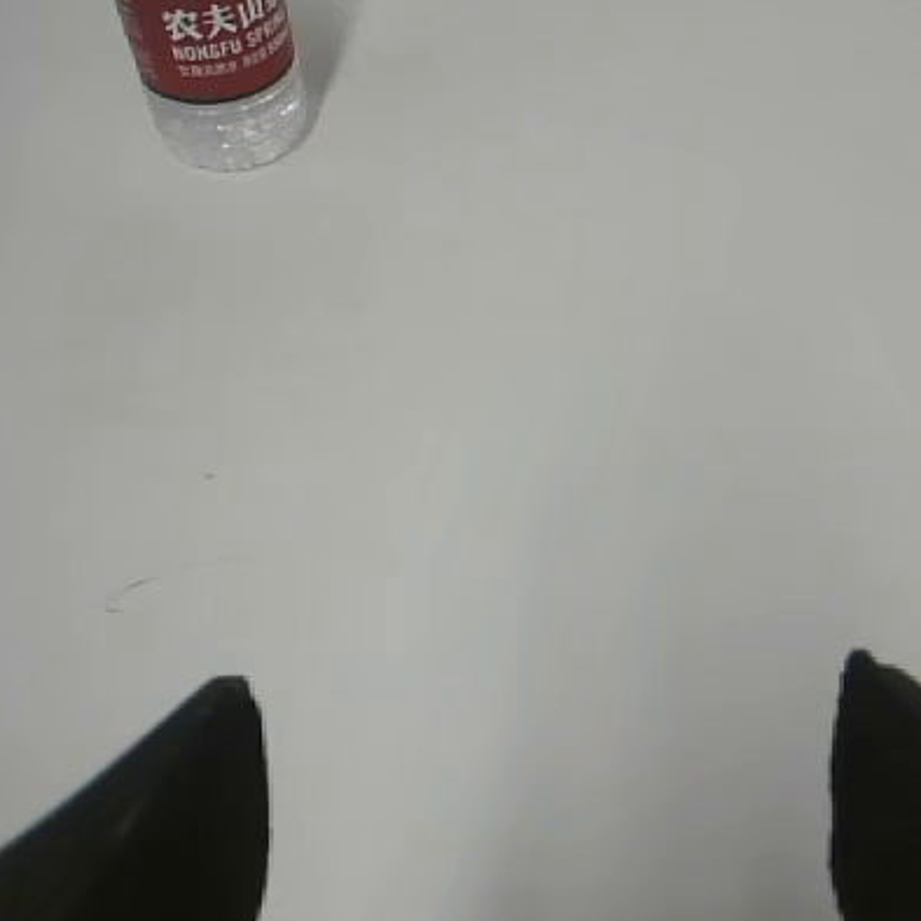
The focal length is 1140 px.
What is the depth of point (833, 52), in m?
0.548
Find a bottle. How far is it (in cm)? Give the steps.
Pixel: (209, 38)
Endpoints: (143, 83), (292, 46)
Apparent size = √((292 - 143)² + (83 - 46)²) = 154 px
Physical size ≈ 6.1 cm
Distance from the camera = focal length × physical size / apparent size = 1140 × 6.1 / 154 = 45.2 cm
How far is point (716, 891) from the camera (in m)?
0.324
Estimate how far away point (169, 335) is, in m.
0.441
